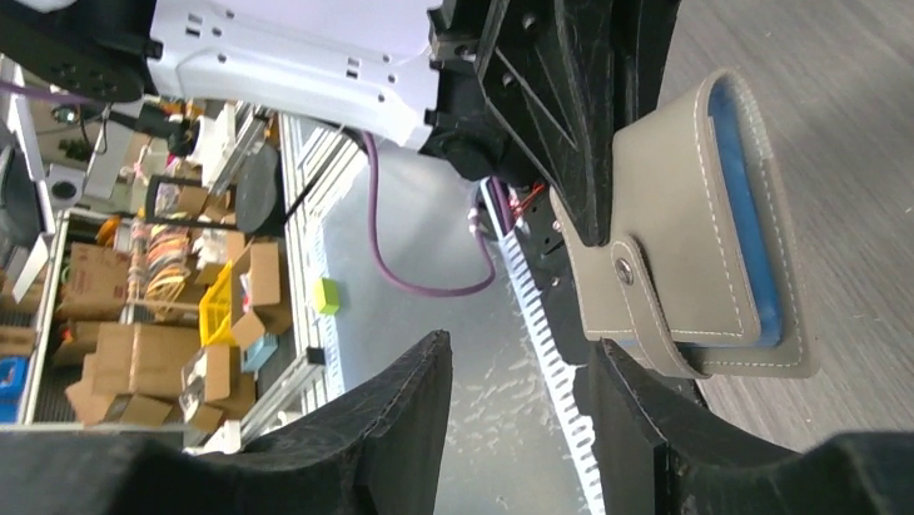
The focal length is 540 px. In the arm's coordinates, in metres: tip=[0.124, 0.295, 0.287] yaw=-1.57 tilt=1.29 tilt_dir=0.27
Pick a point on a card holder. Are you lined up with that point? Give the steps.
Card holder: at (689, 287)
Going straight down, the gripper lands at: (823, 397)
Error right in the image ~ 0.036 m (as if seen from straight overhead; perspective puts the point's pixel left of the landing spot)
Error up in the image ~ 0.014 m
Image right, in the arm's axes = (cos(yaw), sin(yaw)) = (cos(-1.57), sin(-1.57)) = (0.001, -1.000)
Image up, in the arm's axes = (-sin(yaw), cos(yaw)) = (1.000, 0.001)
Move = error right * image right + error up * image up = 0.036 * (0.001, -1.000) + 0.014 * (1.000, 0.001) = (0.014, -0.036) m
Goal = tip + move = (0.124, 0.295) + (0.014, -0.036) = (0.138, 0.259) m
Length of the move = sqrt(0.014**2 + (-0.036)**2) = 0.039 m
Lined up (within 0.02 m)? 0.039 >= 0.02, so no
